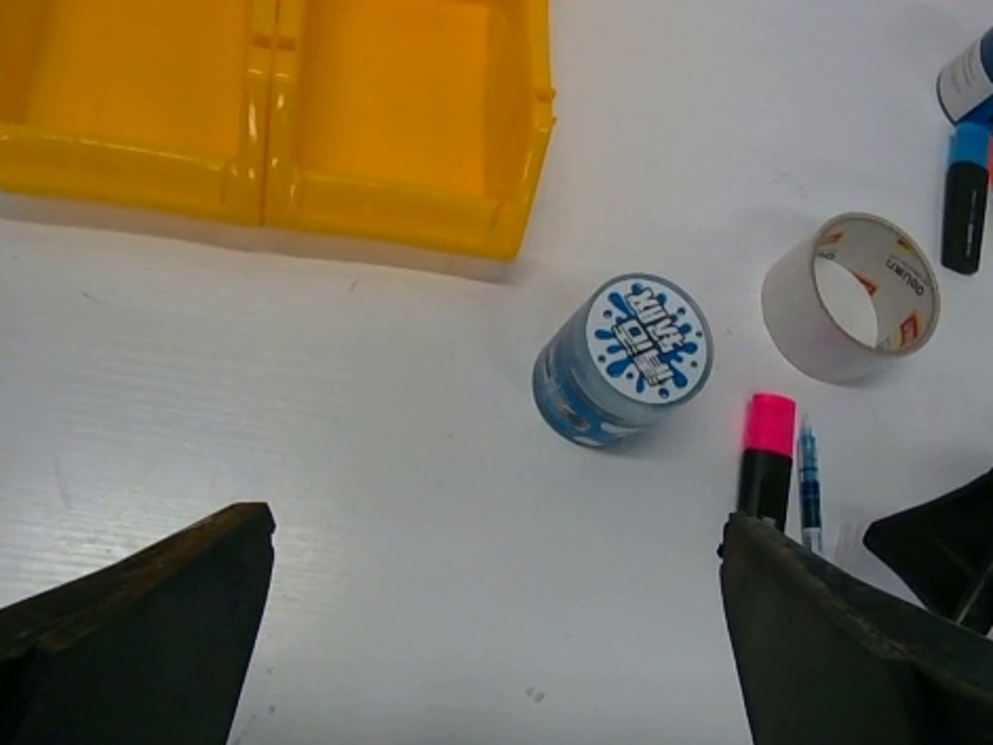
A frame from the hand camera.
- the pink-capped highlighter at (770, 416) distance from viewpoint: 436 millimetres.
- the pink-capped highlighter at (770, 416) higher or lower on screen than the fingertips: Higher.
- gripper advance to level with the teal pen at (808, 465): 193 millimetres.
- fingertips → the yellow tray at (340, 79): 351 millimetres.
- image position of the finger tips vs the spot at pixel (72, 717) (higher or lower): Higher.
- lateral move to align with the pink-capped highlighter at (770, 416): Right by 134 millimetres.
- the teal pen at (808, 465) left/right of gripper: Right.
